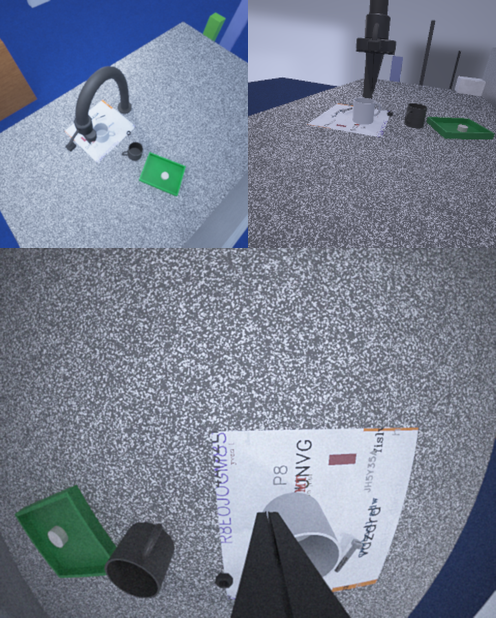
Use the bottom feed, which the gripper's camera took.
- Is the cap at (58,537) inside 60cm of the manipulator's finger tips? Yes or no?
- Yes
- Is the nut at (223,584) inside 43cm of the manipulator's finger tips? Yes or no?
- Yes
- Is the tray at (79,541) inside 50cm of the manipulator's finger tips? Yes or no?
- Yes
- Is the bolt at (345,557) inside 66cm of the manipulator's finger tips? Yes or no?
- Yes
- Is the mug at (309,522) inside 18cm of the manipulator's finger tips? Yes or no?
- Yes
